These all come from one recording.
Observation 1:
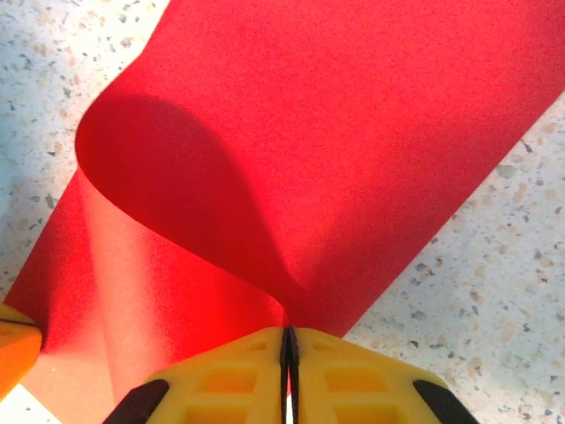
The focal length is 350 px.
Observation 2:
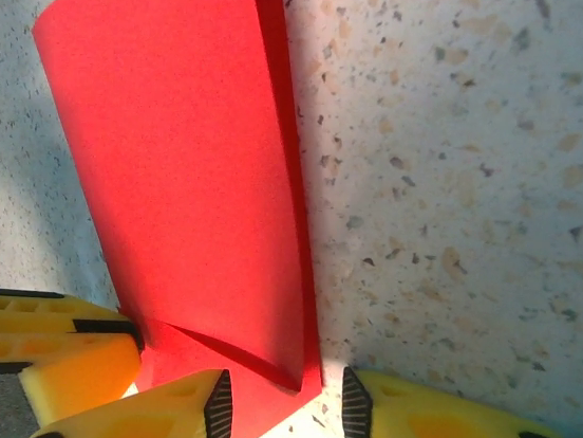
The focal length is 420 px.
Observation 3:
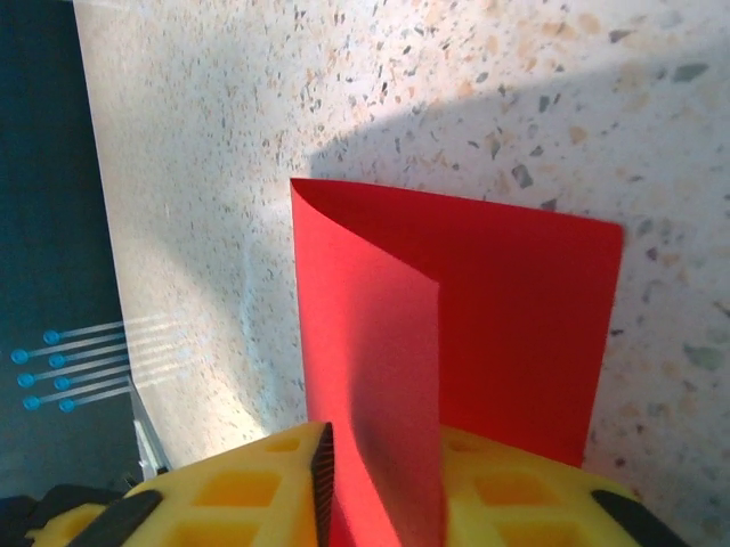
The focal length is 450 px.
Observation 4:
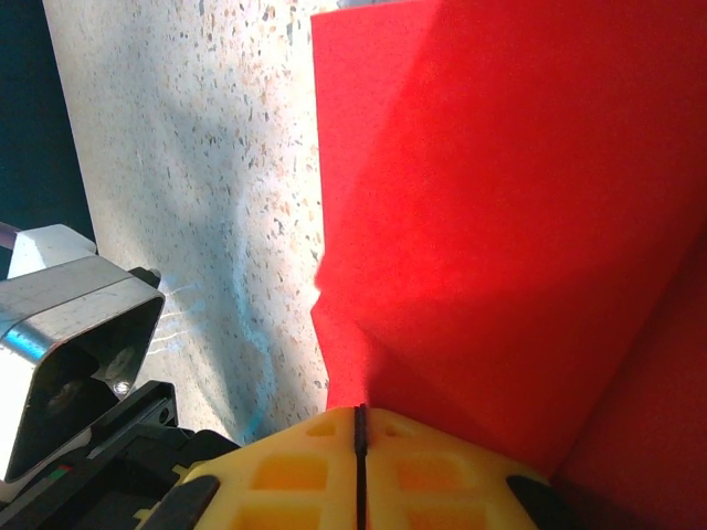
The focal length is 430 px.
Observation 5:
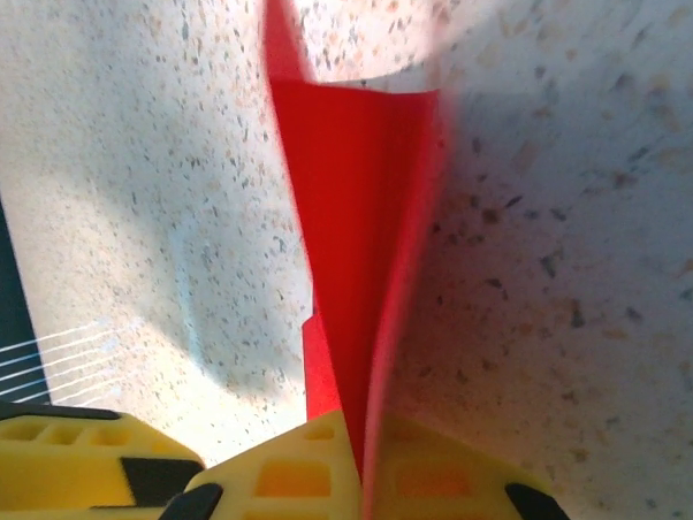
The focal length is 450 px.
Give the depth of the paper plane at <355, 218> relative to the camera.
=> 3.4 inches
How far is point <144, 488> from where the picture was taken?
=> 4.7 inches
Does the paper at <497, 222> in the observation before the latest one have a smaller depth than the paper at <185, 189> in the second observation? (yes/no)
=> yes
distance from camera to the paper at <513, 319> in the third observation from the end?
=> 3.0 inches
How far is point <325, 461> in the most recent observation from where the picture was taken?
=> 2.7 inches
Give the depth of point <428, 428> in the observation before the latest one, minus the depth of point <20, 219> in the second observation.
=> -5.8 inches
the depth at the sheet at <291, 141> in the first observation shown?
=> 3.8 inches
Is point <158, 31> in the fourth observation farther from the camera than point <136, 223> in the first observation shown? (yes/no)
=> yes
